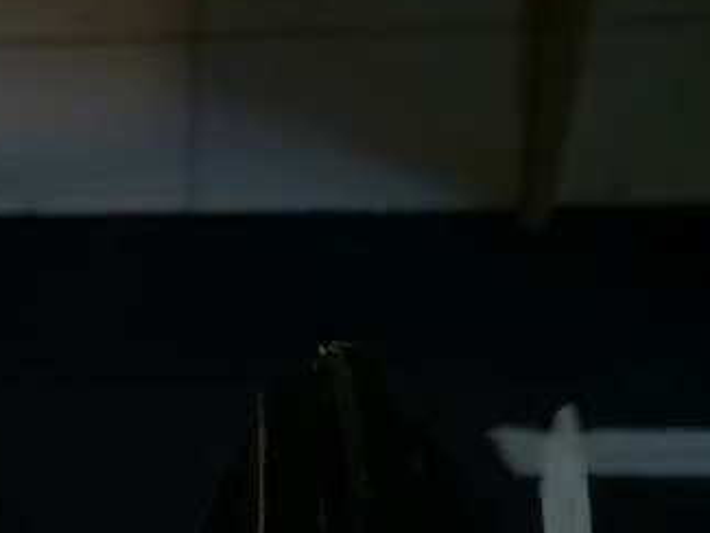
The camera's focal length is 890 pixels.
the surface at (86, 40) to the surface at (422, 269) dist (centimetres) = 36.4
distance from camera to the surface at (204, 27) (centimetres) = 76.6
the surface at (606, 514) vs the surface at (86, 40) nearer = surface at (606, 514)
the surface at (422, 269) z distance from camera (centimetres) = 67.7
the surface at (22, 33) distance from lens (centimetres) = 75.2
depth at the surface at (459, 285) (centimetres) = 67.2
